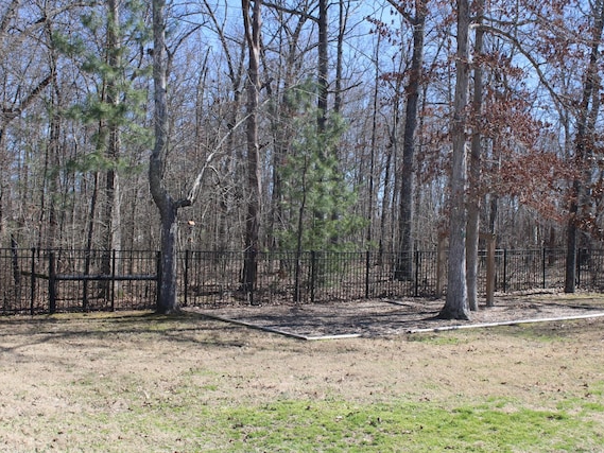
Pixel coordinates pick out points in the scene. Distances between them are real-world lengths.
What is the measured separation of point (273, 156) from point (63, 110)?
10.1 metres

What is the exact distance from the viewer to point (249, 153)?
55.5 feet

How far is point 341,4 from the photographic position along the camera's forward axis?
24.7m

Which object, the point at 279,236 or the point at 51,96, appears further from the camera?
the point at 51,96

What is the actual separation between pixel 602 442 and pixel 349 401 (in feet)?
7.95

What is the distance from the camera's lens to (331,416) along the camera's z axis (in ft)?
19.4

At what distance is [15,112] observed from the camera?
15894 mm

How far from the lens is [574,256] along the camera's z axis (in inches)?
741

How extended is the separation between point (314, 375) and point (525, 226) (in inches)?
1437

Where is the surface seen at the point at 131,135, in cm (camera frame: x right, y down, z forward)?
(-368, -197, 1317)

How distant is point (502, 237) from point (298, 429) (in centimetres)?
3075

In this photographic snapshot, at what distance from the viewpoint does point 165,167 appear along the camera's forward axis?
1358 centimetres

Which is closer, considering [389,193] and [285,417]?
[285,417]

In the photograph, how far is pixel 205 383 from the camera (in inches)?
286

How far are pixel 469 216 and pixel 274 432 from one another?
940 cm

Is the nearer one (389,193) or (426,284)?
(426,284)

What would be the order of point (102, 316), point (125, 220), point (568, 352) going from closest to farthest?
point (568, 352)
point (102, 316)
point (125, 220)

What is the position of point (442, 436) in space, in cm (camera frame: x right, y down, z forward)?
(122, 184, 534)

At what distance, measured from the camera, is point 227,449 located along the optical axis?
506cm

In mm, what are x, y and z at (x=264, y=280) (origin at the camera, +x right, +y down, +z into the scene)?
(-984, 1432, 16174)

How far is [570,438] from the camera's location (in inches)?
209

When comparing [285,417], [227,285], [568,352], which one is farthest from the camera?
[227,285]

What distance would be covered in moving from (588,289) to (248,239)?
37.4 ft
